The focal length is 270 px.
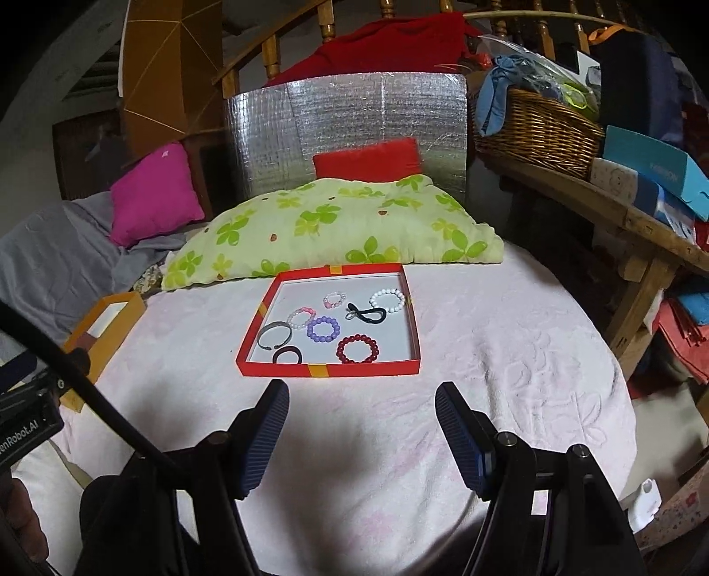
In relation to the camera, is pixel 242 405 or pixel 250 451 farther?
pixel 242 405

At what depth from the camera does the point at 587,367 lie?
0.337m

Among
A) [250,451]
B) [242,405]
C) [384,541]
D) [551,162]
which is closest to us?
[250,451]

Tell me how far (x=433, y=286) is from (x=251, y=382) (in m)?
0.387

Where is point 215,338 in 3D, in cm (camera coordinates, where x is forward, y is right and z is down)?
(46.2, -27.2, 5.0)

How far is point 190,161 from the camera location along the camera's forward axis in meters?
0.793

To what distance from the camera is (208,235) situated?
0.655 m

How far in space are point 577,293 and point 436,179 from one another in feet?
2.322

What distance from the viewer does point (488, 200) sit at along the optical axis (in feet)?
3.382

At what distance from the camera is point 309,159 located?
39.80 inches

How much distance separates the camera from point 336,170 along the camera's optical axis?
97.2 centimetres

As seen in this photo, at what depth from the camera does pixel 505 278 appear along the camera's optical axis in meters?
0.560

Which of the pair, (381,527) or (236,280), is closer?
(381,527)

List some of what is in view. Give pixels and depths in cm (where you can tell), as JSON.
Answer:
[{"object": "black hair tie", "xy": [287, 356]}, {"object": "shallow red tray", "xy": [328, 369], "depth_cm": 36.4}, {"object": "green-flowered pillow", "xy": [337, 226], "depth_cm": 59.3}, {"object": "wooden bench", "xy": [643, 231]}, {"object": "orange box", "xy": [104, 350]}, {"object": "dark red beaded bracelet", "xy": [358, 349]}]

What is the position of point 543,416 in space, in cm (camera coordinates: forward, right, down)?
(28.8, 25.0, 14.1)

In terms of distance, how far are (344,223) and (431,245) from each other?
202mm

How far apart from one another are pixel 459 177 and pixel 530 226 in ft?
1.293

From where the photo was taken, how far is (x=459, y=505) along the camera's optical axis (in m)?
0.227
